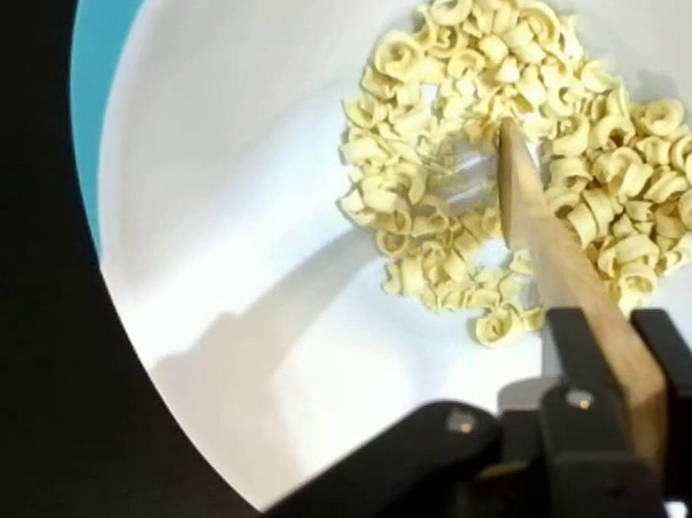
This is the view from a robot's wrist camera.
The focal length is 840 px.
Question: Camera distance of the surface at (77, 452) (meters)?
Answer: 0.470 m

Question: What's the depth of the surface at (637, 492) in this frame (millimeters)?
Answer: 93 mm

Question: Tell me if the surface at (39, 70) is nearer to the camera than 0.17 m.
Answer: no

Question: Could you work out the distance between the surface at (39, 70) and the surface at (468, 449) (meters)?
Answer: 0.360 m

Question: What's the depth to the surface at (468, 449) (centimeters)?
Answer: 11.3 cm

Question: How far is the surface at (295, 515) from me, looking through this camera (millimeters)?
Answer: 101 mm

